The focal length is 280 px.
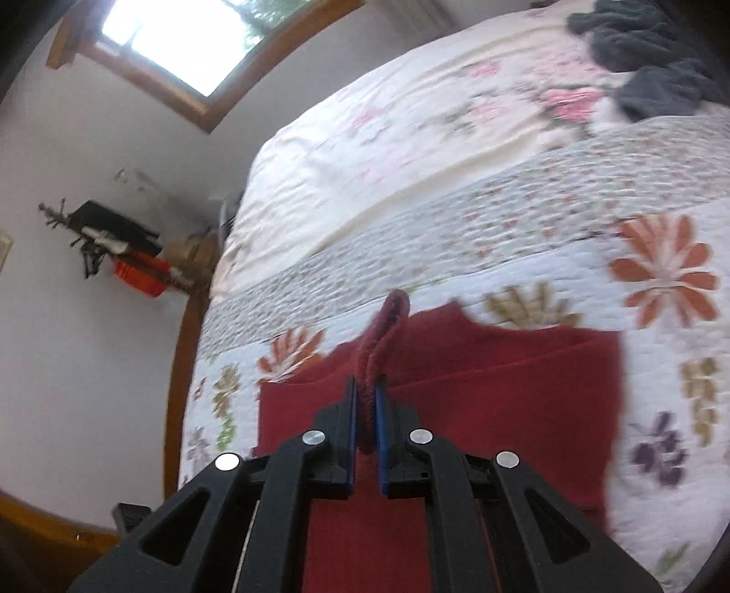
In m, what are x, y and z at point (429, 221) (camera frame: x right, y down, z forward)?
(0.103, -0.147, 0.429)

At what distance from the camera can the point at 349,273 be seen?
0.493 m

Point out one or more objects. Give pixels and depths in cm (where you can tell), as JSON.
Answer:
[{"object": "dark knitted cloth", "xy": [639, 50]}, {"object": "bedspread", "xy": [661, 365]}, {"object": "pale floral sheet", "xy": [388, 151], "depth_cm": 57.8}, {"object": "red knit garment", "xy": [479, 411], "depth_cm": 25.9}]

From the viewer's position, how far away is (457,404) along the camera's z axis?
0.902 feet

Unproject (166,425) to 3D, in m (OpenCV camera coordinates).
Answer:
(-1.457, 0.833, 1.554)

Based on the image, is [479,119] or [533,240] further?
[479,119]

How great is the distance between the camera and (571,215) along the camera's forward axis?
0.272m

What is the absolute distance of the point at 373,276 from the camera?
1.493 ft

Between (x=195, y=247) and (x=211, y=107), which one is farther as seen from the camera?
(x=195, y=247)

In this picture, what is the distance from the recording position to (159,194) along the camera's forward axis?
1.831 metres

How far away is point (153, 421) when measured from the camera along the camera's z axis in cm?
151.1

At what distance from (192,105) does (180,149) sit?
406mm

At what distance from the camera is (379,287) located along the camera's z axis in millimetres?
439

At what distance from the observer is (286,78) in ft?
4.013

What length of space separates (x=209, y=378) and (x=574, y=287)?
0.779 meters

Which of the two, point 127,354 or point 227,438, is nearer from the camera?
point 227,438

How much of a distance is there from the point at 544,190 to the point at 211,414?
79.7cm

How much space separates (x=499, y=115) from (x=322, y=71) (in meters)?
1.412
